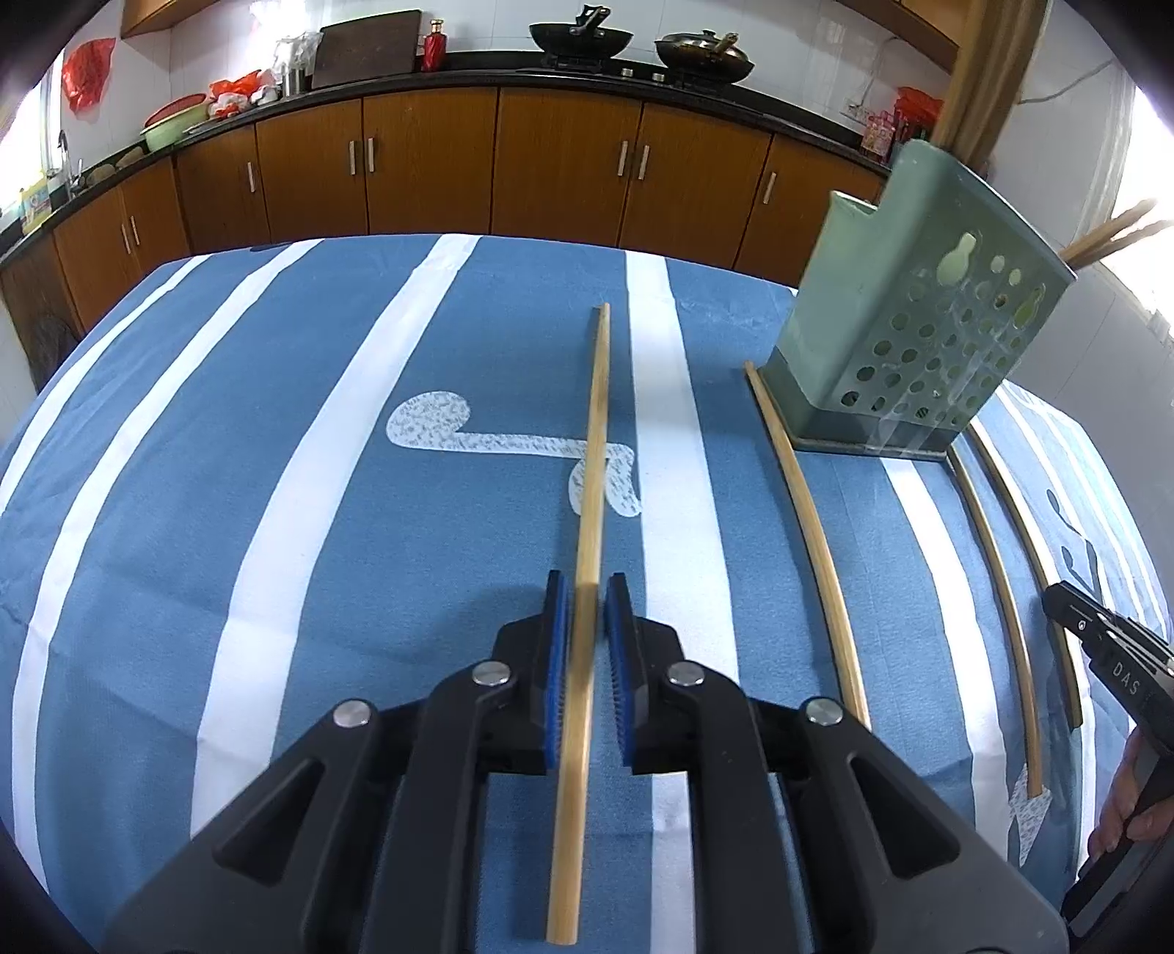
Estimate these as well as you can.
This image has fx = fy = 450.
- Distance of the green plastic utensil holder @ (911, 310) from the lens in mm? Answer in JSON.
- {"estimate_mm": 129}
